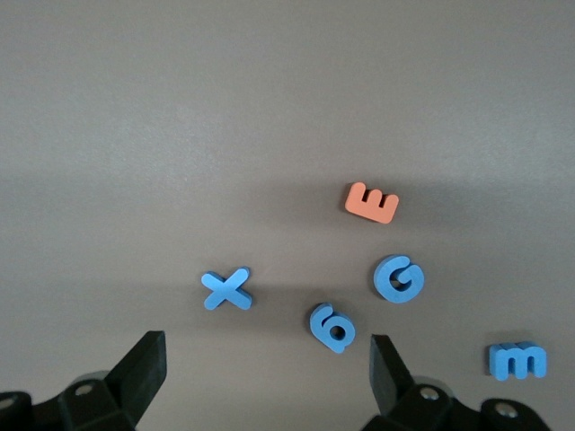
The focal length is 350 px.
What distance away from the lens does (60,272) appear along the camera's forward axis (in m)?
0.241

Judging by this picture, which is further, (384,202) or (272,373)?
(272,373)

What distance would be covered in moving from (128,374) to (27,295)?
182 mm

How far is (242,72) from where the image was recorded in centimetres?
22.6

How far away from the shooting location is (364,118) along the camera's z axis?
23.1 cm

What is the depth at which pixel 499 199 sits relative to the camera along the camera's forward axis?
23.9cm

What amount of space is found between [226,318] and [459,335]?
6.65 inches

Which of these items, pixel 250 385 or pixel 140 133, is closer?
pixel 140 133

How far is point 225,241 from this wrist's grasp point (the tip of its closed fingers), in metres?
0.095

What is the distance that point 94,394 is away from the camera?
0.102 metres

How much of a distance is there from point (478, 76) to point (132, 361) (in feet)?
0.837

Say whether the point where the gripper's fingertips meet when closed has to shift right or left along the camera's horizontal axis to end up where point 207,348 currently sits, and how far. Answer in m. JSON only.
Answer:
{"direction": "left", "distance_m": 0.049}

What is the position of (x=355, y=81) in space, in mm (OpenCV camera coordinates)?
(43, -91, 228)

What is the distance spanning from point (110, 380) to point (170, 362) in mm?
148

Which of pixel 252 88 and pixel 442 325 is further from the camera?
pixel 442 325

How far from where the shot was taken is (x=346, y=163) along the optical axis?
23.5 cm

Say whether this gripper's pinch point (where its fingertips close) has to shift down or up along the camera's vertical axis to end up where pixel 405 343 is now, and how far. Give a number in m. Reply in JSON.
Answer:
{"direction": "down", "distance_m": 0.028}

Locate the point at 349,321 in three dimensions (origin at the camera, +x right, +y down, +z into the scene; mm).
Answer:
(41, 71, 241)

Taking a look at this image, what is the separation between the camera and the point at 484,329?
251 mm

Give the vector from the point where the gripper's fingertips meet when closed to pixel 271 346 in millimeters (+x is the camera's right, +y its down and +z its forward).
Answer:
(-3, 29, 86)

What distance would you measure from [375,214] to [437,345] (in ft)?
0.360

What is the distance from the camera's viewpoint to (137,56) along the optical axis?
224mm

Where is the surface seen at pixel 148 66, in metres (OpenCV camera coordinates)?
(-0.092, -0.099, 0.225)

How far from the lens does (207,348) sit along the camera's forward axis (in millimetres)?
250

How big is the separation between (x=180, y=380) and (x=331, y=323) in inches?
4.66
